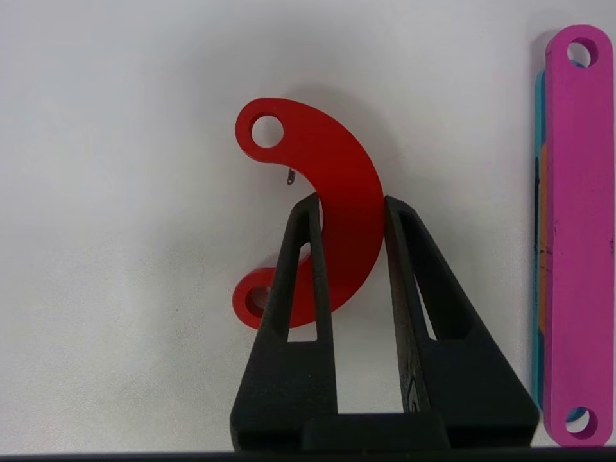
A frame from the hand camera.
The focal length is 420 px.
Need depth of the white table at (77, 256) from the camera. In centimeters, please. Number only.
13.8
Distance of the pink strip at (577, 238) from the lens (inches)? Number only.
4.8
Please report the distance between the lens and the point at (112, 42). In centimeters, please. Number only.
14.0
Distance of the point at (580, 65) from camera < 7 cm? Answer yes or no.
no
